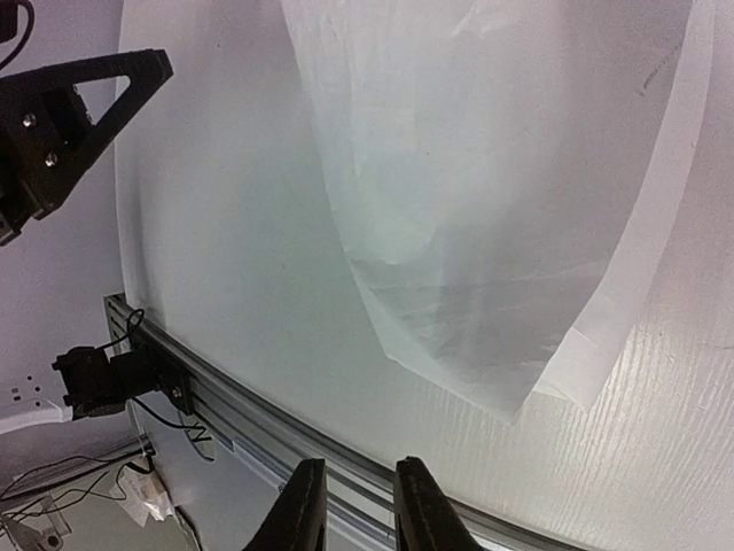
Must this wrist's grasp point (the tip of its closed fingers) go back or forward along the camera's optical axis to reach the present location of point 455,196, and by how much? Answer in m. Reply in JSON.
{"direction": "forward", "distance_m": 0.044}

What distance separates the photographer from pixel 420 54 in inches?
5.02

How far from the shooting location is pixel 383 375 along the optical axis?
0.26 metres

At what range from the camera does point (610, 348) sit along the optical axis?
15.9cm

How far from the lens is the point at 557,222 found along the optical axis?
109 mm

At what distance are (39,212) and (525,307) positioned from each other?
0.20 m

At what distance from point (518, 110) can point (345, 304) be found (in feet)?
0.59

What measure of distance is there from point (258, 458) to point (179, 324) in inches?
7.76

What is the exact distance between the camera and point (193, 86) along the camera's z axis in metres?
0.34

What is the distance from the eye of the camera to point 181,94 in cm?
36.4

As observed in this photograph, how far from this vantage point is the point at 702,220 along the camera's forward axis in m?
0.12

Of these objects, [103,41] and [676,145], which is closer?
[676,145]

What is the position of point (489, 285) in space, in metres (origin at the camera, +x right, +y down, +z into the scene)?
(0.044, 0.003, 0.128)

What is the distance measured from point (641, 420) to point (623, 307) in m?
0.06

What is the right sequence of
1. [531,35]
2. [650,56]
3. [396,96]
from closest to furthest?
[650,56] < [531,35] < [396,96]

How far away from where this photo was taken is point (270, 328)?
32.8 cm

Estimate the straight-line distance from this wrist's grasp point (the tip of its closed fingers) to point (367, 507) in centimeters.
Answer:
22.5

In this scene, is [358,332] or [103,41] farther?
[103,41]

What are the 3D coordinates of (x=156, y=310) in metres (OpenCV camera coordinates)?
(-0.286, 0.048, 0.509)

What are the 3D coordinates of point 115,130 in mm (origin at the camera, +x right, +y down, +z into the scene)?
(-108, -65, 144)

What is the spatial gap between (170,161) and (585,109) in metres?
0.42

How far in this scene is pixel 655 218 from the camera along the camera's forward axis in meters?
0.14

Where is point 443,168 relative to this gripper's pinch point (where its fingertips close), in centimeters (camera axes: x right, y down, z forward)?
(2.9, -9.1, 4.4)

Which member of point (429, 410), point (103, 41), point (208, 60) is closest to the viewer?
point (429, 410)

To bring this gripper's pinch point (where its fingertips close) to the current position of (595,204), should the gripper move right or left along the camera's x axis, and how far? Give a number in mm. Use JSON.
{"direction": "right", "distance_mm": 66}

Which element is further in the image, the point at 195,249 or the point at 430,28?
the point at 195,249

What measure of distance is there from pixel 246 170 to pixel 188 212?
0.12 meters
